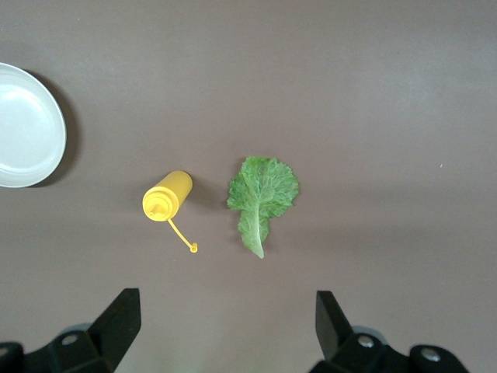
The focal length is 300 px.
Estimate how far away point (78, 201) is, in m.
0.54
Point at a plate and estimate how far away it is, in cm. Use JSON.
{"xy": [32, 120], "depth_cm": 49.6}
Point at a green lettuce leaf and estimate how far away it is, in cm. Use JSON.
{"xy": [265, 186], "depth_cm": 51.4}
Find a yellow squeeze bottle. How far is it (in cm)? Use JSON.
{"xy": [163, 200], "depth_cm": 38.3}
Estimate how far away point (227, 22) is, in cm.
47.1
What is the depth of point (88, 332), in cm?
11.2
